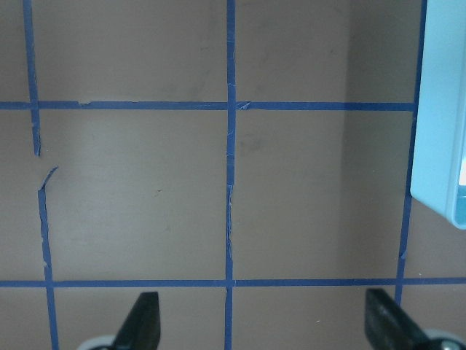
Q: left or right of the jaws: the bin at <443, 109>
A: Right.
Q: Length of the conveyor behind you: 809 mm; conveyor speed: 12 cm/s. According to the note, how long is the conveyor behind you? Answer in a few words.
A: 809 mm
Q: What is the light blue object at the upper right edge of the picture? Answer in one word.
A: Bin
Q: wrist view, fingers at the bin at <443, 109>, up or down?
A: Up.
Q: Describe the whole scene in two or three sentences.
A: I'm looking down at a flat grey-brown surface marked with dark blue lines that form a grid of large rectangles. Part of a light blue bin shows at the upper right edge. Two dark gripper fingers poke in at the bottom, and the rest of the surface looks empty.
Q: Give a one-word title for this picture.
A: Grid
